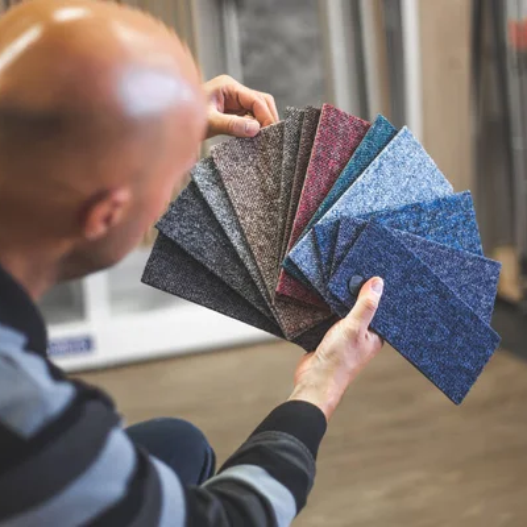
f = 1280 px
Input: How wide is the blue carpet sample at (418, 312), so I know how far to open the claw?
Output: 6.4 centimeters
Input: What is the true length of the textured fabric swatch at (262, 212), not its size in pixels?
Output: 16.9 centimeters
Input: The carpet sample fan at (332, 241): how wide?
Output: 26.5 centimeters
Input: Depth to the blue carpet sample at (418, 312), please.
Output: 101.2 centimeters
